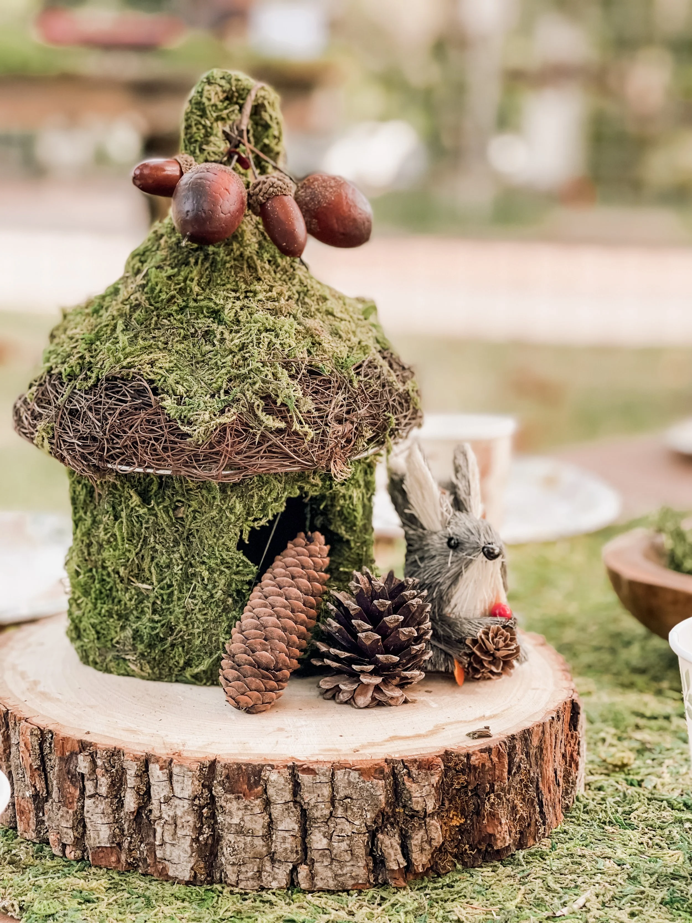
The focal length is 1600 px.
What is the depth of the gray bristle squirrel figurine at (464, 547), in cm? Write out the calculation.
Edge pixels: (415, 441), (460, 683)
True size ~ 13.0 cm
Size in pixels = sqrt((460 - 415)**2 + (683 - 441)**2) = 246 px
Distance from the camera = focal length * true size / size in pixels = 1600 * 13.0 / 246 = 84.6 cm
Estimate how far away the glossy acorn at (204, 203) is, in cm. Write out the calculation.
Edge pixels: (209, 162), (209, 244)
True size ~ 4.0 cm
Size in pixels = 244 - 162 = 82 px
Distance from the camera = focal length * true size / size in pixels = 1600 * 4.0 / 82 = 78.0 cm
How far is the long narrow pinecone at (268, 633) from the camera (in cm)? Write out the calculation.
Edge pixels: (318, 531), (243, 711)
True size ~ 9.9 cm
Size in pixels = sqrt((318 - 243)**2 + (711 - 531)**2) = 195 px
Distance from the camera = focal length * true size / size in pixels = 1600 * 9.9 / 195 = 81.2 cm
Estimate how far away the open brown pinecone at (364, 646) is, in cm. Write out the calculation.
Edge pixels: (363, 567), (363, 708)
True size ~ 7.2 cm
Size in pixels = 708 - 567 = 141 px
Distance from the camera = focal length * true size / size in pixels = 1600 * 7.2 / 141 = 81.7 cm
